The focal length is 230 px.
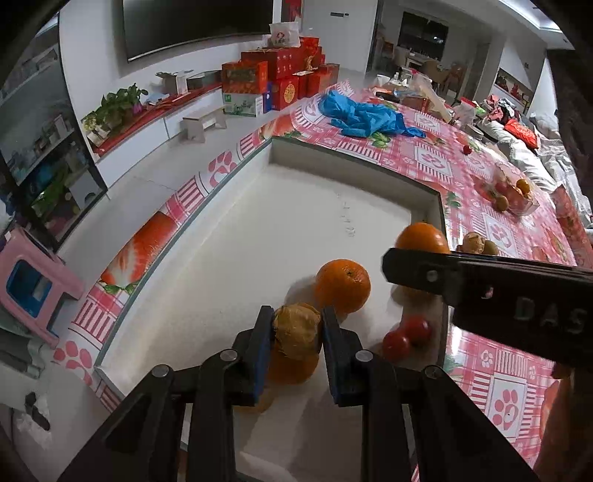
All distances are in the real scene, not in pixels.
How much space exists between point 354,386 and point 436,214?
0.693 ft

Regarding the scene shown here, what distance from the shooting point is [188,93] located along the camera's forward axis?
1175 millimetres

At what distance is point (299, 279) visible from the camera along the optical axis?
0.179m

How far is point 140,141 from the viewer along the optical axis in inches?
40.11

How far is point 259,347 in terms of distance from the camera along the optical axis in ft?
0.274

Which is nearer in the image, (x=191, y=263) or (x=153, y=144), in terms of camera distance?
(x=191, y=263)

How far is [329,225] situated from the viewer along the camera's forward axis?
0.213m

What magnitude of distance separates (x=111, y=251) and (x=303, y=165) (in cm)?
103.9

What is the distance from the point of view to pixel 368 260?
19.4cm

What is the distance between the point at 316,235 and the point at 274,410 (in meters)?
0.148

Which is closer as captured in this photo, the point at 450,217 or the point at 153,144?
the point at 450,217

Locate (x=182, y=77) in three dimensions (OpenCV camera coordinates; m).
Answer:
(-0.840, -1.275, 1.127)

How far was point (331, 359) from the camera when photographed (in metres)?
0.078

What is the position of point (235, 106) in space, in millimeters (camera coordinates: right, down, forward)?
(-521, -1204, 1547)

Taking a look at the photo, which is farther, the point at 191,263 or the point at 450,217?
the point at 450,217

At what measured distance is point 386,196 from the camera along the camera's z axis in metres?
0.244

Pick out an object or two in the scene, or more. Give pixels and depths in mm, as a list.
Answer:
- walnut [297, 330]: 100 mm
- white tray [259, 230]: 204 mm

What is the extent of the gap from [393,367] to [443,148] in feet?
1.603
